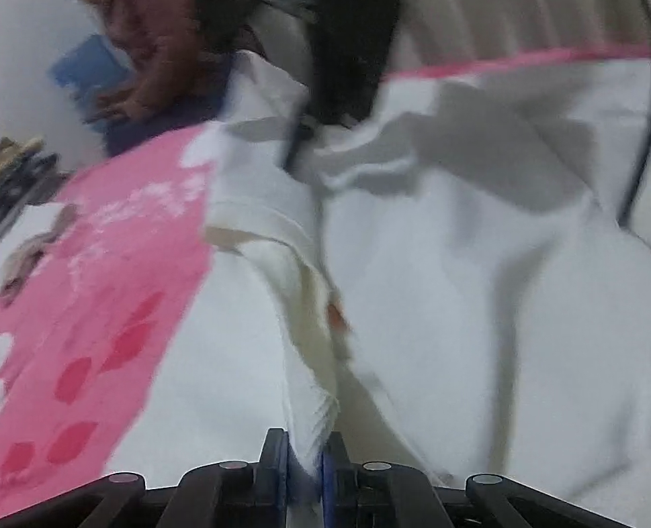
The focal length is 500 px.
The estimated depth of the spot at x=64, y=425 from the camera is 0.318 m.
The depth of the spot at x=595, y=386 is 0.158 m.
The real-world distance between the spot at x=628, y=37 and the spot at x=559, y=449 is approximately 1.087 m.
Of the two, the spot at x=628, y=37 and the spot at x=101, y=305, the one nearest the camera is the spot at x=101, y=305.
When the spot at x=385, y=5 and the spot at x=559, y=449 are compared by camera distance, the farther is the spot at x=385, y=5.
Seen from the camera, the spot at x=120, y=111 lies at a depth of 1.327 m.
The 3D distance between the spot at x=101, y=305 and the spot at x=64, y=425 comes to 0.126 m.
